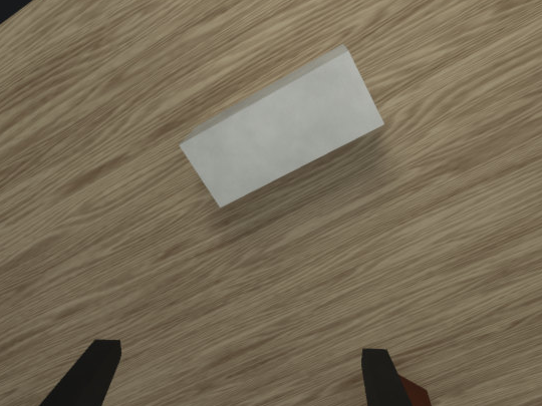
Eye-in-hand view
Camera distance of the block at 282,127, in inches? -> Approximately 14.3 in.
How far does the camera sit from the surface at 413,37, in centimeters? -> Close to 38.7 cm.
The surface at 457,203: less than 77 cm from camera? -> Yes
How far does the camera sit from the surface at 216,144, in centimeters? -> About 37.3 cm from the camera.
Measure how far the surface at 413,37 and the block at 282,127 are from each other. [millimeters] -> Somewhere around 139 mm.
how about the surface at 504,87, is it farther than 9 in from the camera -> Yes
